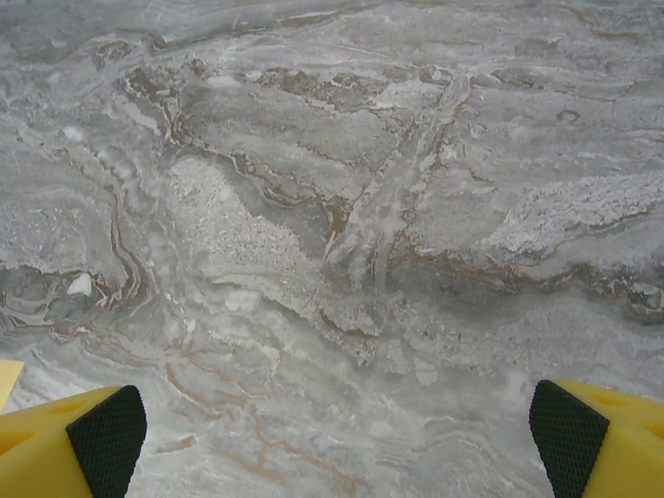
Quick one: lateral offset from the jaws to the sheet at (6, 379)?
left 0.226 m
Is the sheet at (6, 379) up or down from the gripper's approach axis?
down
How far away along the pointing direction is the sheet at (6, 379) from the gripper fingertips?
0.144 m
